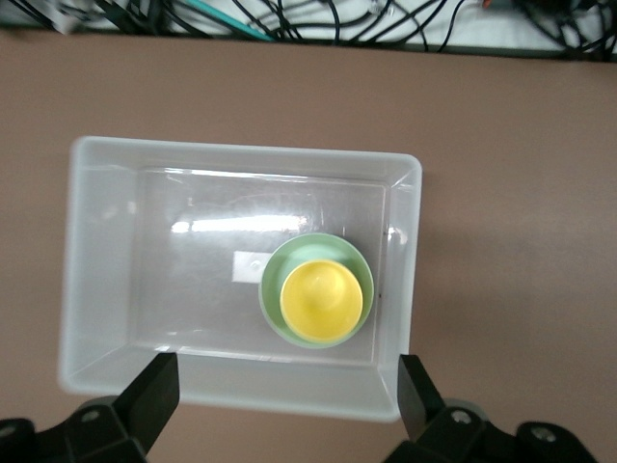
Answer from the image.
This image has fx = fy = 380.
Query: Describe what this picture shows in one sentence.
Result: A translucent plastic bin holding a yellow cup nested in a green one sits on a brown surface, with black gripper fingers at the bottom and cables along the top.
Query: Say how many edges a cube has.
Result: 12 edges
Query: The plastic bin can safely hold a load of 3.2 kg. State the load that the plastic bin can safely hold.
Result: The plastic bin can safely hold 3.2 kg.
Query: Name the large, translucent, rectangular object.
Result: A plastic bin
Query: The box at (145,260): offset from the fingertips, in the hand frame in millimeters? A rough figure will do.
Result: Shift 186 mm to the left, 8 mm up and 276 mm forward.
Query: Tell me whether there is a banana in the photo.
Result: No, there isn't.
